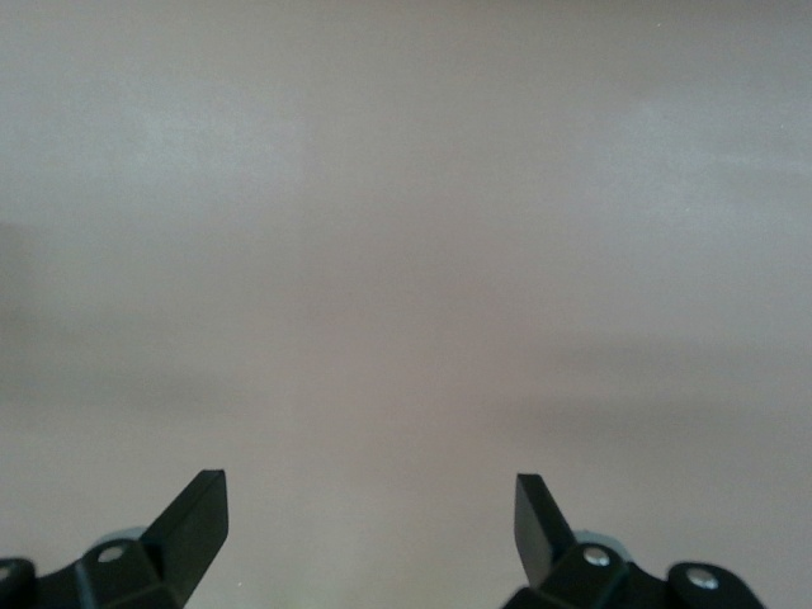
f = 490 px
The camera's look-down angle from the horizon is 81°.
